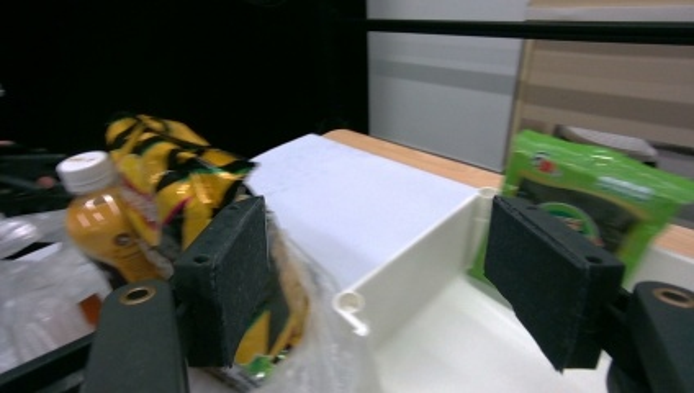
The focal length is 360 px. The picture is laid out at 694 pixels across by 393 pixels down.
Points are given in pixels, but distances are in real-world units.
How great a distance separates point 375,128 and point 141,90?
1.104m

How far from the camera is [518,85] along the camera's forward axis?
1334mm

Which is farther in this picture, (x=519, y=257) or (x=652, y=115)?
(x=652, y=115)

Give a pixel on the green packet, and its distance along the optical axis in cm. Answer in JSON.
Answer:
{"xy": [598, 187], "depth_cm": 24.3}

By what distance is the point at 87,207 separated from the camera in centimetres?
24.7

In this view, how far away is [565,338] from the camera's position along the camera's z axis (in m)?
0.072

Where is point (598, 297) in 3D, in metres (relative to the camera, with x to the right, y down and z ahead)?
(0.048, 0.019, 0.067)

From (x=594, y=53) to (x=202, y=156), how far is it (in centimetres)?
138.7

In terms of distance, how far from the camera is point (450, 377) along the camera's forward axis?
260 millimetres

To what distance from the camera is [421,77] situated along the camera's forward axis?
156.2 cm

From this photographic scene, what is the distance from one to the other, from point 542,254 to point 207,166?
14.6cm

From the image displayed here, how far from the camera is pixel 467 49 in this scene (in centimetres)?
138.5

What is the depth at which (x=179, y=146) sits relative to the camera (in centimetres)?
18.9

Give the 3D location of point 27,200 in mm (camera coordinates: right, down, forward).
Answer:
(-247, 3, 273)

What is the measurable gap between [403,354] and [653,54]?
51.19 inches

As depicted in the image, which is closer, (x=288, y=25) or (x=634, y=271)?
(x=634, y=271)

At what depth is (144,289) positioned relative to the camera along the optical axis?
6.7 centimetres

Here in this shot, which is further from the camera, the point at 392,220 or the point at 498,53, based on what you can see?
the point at 498,53
